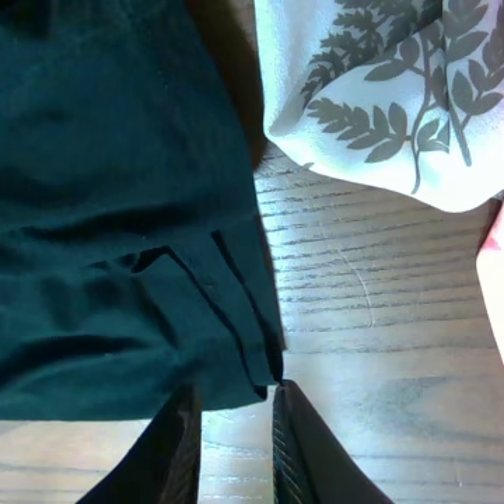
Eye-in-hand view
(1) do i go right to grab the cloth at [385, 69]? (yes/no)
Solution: Yes.
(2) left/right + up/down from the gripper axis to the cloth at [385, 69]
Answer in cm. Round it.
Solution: 4 cm right, 7 cm up.
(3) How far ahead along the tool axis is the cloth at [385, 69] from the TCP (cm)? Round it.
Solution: Roughly 5 cm.
